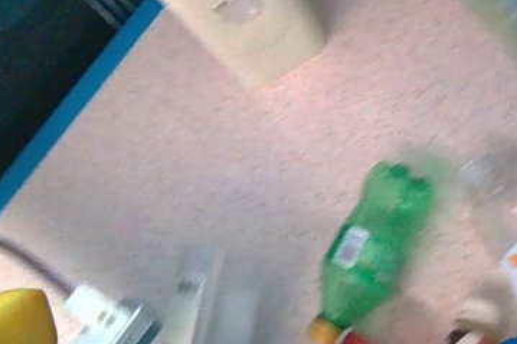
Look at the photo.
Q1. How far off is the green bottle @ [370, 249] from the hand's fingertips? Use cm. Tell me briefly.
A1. Distance from the fingertips to the green bottle @ [370, 249]: 36.5 cm.

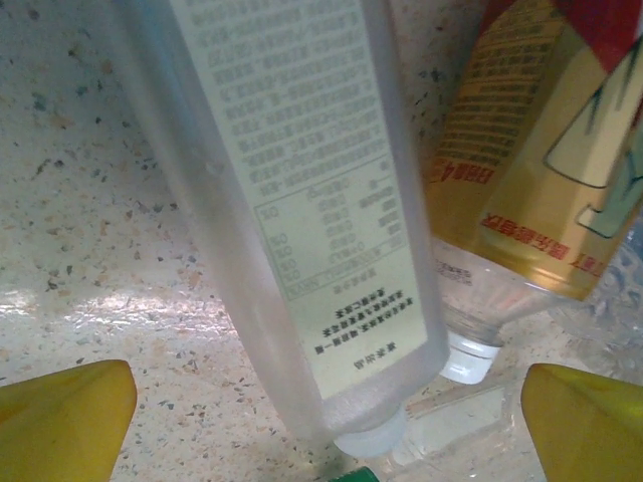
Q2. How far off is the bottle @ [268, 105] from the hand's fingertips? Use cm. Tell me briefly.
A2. Distance from the fingertips to the bottle @ [268, 105]: 6.4 cm.

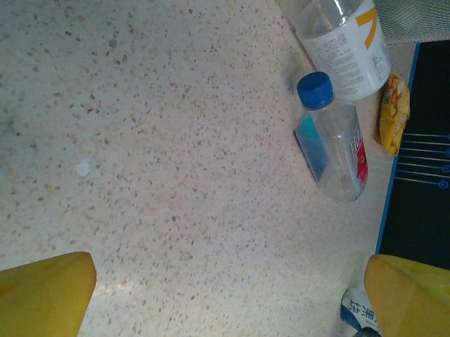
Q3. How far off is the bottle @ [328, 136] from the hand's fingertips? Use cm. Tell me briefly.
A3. Distance from the fingertips to the bottle @ [328, 136]: 20.9 cm.

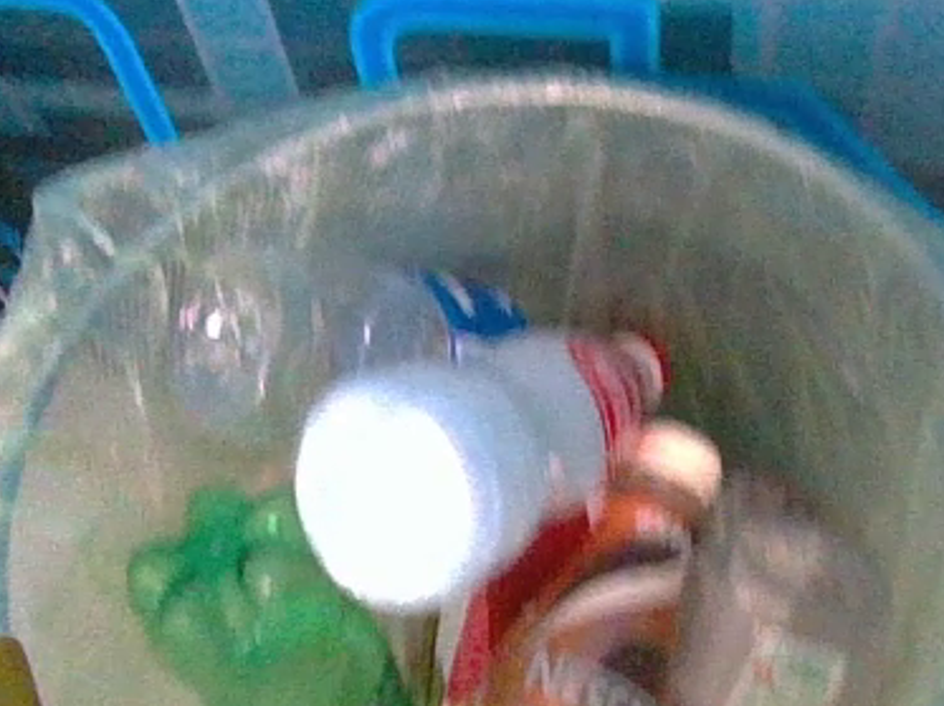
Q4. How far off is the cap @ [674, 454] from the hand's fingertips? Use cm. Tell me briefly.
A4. Distance from the fingertips to the cap @ [674, 454]: 24.8 cm.

